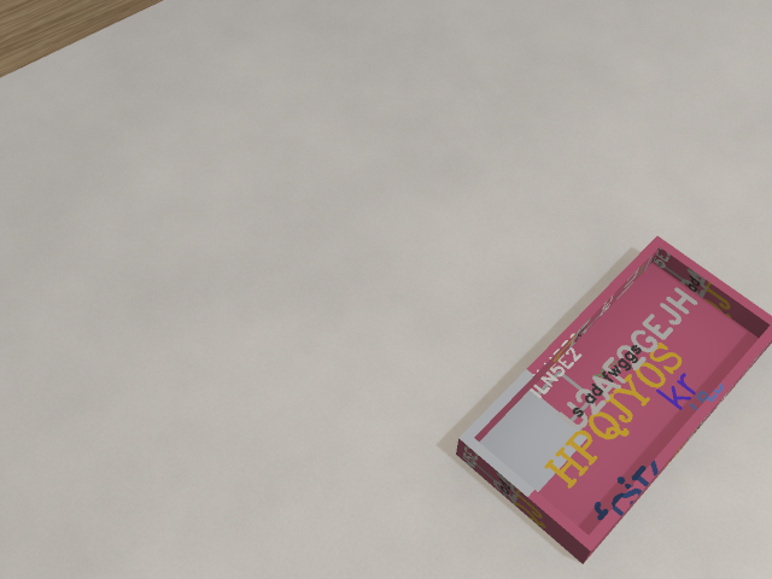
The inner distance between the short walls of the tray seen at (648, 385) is 9.5cm.
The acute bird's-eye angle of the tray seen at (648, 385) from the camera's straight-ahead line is 43°.
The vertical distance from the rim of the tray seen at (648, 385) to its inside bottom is 1.0cm.
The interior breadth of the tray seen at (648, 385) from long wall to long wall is 4.3cm.
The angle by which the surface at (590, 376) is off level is 0°.
